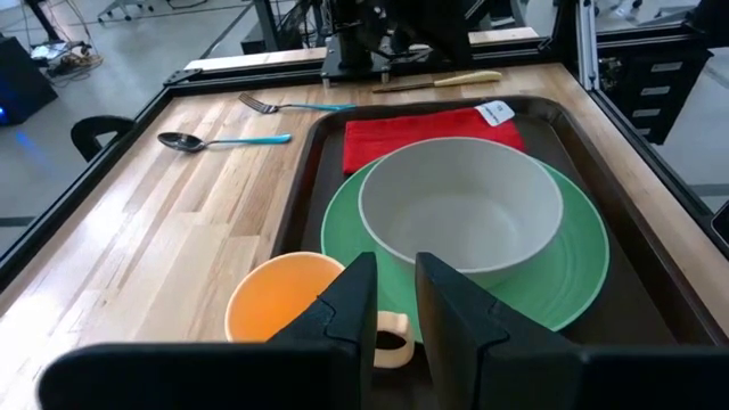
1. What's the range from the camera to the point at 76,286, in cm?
about 38.3 centimetres
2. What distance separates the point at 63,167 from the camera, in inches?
about 88.8 inches
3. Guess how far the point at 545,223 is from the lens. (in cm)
about 29.9 centimetres
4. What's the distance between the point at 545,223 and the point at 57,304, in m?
about 0.470 metres
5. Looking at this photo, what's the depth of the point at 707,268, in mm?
about 319 millimetres
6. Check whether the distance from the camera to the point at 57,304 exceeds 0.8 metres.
nope
